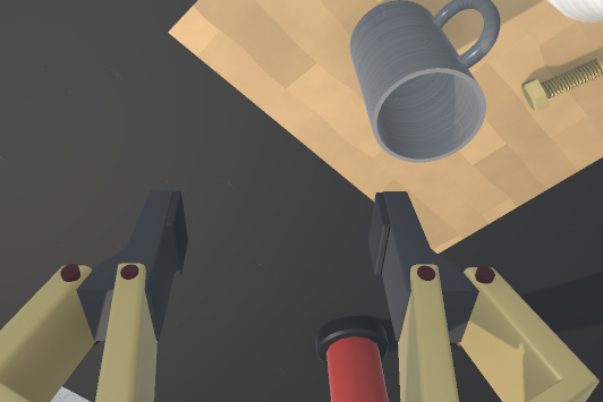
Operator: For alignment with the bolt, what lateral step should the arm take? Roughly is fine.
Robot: Right by 9 in.
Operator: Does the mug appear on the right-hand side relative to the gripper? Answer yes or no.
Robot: Yes.
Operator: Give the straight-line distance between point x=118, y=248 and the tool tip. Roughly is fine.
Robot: ~17 in.
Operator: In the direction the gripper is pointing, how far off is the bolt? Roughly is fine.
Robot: ~10 in.
